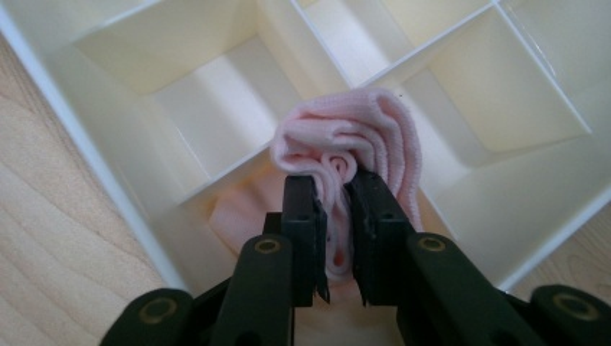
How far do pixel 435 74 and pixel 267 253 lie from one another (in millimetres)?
130

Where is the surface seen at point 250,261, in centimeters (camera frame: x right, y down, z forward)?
(-1.1, 1.8, 6.2)

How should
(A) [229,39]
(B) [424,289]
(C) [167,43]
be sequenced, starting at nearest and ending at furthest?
(B) [424,289]
(C) [167,43]
(A) [229,39]

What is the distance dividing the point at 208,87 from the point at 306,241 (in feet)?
0.320

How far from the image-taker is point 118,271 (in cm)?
13.0

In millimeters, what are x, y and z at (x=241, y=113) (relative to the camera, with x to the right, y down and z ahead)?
(-28, -27, 140)

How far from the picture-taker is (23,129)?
133 mm

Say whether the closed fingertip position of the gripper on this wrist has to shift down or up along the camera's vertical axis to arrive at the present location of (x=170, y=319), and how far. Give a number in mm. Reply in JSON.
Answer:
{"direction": "down", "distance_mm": 18}

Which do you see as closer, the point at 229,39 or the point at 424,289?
the point at 424,289

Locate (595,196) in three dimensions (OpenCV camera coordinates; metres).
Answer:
(0.069, 0.006, 0.074)

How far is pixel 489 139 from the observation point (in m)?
0.148

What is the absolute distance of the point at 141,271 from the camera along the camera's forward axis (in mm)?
131

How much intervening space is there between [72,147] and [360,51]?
0.137 meters

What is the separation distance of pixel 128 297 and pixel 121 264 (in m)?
0.014

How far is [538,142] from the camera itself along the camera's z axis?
125 millimetres

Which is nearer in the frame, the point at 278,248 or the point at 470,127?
the point at 278,248

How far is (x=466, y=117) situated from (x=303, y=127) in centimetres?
10.2

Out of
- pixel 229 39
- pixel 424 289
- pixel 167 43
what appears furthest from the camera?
pixel 229 39

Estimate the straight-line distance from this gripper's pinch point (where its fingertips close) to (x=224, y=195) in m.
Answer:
0.047

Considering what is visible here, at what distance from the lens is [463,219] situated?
5.68 inches

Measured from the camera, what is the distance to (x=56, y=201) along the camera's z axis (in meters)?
0.131

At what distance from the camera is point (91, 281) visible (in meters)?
0.128

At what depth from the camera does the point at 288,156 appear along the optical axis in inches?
3.61

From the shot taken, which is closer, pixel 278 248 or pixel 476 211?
pixel 278 248

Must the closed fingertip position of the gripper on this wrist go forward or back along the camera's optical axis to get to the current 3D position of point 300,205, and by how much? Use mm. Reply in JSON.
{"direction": "back", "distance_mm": 36}

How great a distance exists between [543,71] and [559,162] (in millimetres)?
32

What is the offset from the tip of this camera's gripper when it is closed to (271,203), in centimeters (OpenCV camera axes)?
(-2.3, 0.7, 2.0)
